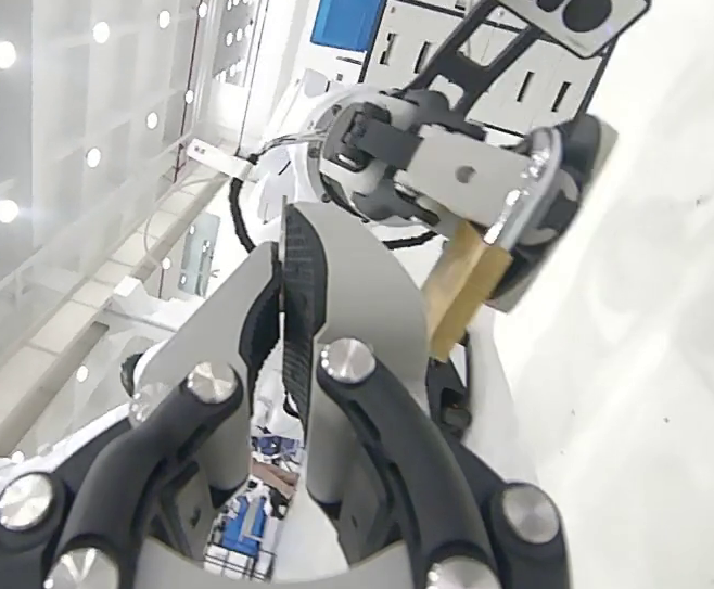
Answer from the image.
Weighing the lock seen at column 469, row 287 against point column 633, row 295 for camera distance, the nearer is the lock seen at column 469, row 287.
The straight-line distance between point column 495, row 328 and the lock seen at column 469, row 287 is 443 millimeters.
In this image, the depth of point column 495, row 328 is roughly 636 millimeters.
From where the picture was taken, point column 281, row 42 is about 5655 millimeters away.
The vector from point column 281, row 42 to point column 678, row 555 has a length of 6241 millimeters.
